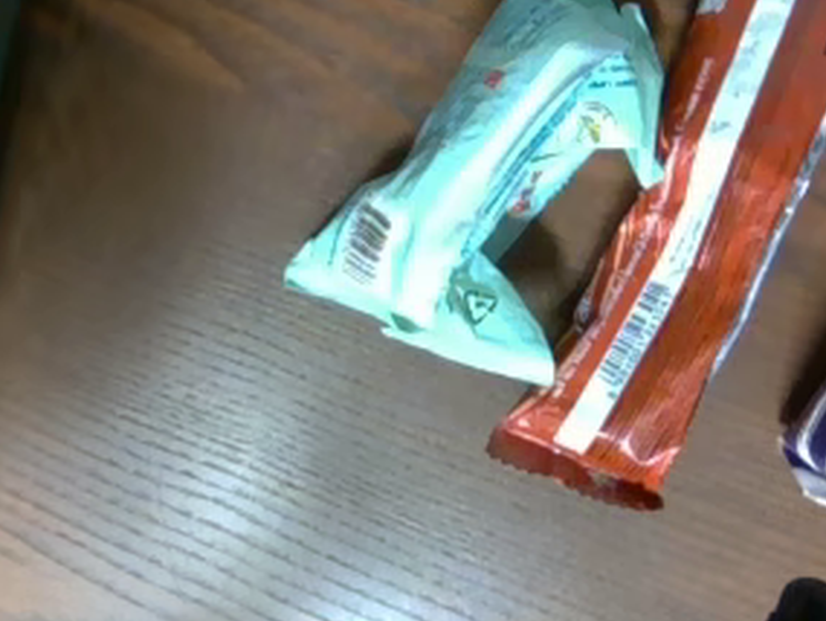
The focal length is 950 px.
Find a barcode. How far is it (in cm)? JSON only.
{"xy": [636, 332], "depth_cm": 26.1}
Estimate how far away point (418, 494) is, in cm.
30.7
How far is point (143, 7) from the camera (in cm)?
29.9
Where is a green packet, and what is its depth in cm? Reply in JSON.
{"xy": [552, 94], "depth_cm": 23.9}
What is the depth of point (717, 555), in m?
0.296
